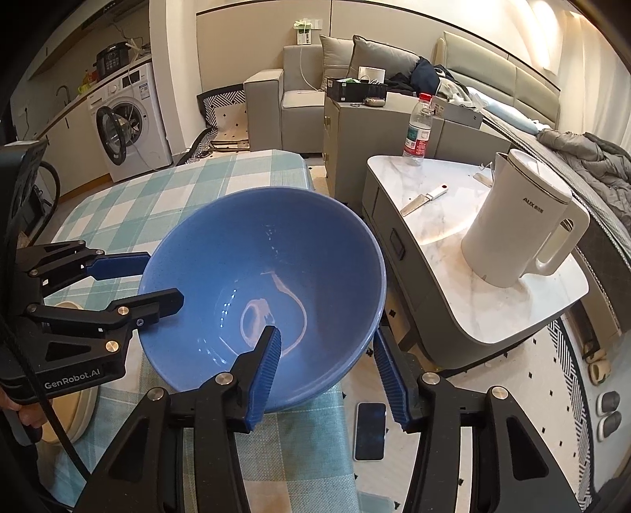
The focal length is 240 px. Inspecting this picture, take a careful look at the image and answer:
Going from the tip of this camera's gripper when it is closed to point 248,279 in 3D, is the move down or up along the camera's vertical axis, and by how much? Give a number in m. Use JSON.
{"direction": "up", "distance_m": 0.031}

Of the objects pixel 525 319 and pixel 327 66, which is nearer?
pixel 525 319

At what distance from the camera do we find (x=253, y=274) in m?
0.206

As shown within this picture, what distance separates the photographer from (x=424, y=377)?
7.4 centimetres

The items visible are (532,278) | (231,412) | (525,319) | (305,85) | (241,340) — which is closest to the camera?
(231,412)

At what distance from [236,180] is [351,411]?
58.5 cm

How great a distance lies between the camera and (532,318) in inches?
13.02

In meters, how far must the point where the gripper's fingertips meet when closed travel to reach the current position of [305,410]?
0.096

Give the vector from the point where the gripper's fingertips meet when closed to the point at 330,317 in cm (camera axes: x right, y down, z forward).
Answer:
(0.2, -0.4, 4.6)

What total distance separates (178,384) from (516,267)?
48.3 centimetres

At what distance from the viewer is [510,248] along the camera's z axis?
31.8cm

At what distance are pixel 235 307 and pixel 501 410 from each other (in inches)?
7.59

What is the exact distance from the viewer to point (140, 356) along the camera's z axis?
0.625 ft

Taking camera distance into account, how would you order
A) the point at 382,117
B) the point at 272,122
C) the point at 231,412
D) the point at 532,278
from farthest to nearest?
1. the point at 272,122
2. the point at 382,117
3. the point at 532,278
4. the point at 231,412

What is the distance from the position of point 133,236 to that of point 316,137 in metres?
1.185

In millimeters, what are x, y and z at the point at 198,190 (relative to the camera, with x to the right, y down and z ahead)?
(-230, -146, 371)

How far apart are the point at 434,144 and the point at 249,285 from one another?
31.52 inches

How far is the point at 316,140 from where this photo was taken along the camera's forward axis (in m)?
1.230

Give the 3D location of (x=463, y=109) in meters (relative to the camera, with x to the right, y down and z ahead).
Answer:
(0.472, -0.560, 0.590)

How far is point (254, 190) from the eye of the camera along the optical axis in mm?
187

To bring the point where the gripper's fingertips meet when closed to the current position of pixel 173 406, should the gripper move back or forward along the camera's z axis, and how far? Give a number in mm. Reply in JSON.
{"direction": "back", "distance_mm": 69}

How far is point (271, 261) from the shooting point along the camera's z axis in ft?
0.680

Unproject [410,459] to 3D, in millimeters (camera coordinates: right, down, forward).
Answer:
(215, 482, 453)

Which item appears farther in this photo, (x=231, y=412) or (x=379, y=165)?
(x=379, y=165)

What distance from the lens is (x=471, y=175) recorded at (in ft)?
2.137

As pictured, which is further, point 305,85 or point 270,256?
point 305,85

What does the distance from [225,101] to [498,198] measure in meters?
2.056
